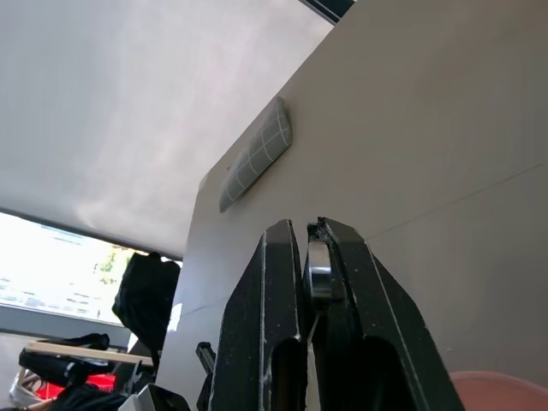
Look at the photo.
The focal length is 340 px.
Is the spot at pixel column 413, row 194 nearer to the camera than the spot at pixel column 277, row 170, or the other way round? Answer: the spot at pixel column 413, row 194
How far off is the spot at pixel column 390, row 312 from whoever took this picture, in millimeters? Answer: about 61 mm
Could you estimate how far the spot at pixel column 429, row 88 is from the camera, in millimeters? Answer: about 322 mm
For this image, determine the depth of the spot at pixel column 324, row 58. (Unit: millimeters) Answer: about 543 mm
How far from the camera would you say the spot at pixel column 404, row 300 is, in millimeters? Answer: about 64 mm
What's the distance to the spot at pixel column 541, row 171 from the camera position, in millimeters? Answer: about 212 mm
